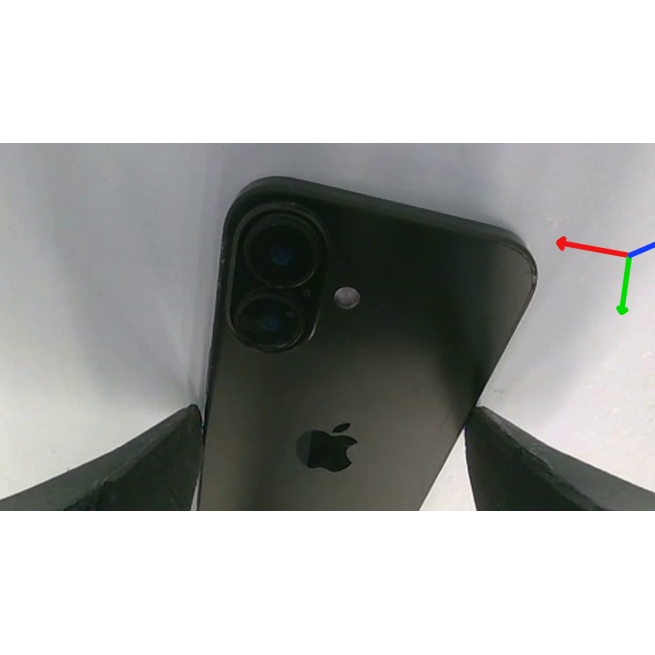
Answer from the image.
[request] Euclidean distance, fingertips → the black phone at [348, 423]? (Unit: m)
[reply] Around 0.007 metres
